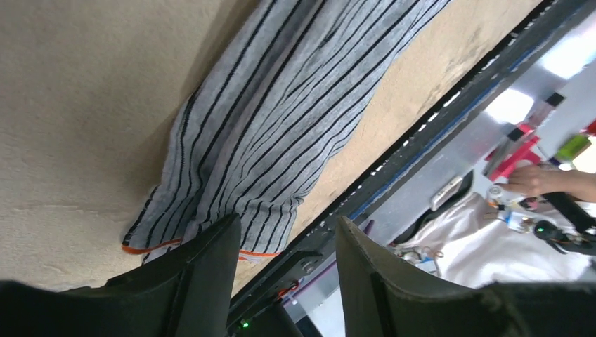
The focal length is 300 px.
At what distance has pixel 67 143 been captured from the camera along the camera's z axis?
86 mm

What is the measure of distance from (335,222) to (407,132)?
0.118 m

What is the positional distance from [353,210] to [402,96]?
156 mm

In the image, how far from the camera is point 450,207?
3.321 feet

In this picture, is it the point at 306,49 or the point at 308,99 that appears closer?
the point at 306,49

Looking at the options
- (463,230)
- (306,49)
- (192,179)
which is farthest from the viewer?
(463,230)

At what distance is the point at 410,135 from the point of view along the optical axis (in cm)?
28.1

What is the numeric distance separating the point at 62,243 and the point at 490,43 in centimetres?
30.7

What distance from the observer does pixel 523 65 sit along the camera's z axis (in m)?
0.329

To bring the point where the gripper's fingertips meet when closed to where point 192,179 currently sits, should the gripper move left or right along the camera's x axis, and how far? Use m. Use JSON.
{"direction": "left", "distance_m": 0.037}

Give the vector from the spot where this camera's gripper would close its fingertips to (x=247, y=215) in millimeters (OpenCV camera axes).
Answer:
(-22, 0, 12)

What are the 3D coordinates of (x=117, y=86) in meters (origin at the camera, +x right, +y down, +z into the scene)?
(-0.051, -0.023, 0.083)

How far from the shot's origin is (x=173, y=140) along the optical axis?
0.348 feet

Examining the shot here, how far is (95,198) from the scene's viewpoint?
0.348ft

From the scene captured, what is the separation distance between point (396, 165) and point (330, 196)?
8.9cm

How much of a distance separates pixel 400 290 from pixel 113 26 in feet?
0.291

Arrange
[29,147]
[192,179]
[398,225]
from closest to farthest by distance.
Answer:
1. [29,147]
2. [192,179]
3. [398,225]

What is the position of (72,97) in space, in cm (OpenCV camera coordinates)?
(-6.0, -1.9, 7.8)

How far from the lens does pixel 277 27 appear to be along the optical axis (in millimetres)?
94

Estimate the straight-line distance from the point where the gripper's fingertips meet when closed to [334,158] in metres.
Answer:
0.078

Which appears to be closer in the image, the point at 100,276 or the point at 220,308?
the point at 220,308

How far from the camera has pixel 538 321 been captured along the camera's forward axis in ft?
0.100

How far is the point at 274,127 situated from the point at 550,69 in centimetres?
53.3

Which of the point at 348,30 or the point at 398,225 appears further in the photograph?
the point at 398,225

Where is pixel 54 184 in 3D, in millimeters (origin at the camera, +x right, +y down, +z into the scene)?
(-76, 4, 93)

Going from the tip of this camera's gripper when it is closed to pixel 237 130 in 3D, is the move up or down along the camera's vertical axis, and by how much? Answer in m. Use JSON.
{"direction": "up", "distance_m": 0.039}

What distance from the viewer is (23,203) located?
0.091 metres
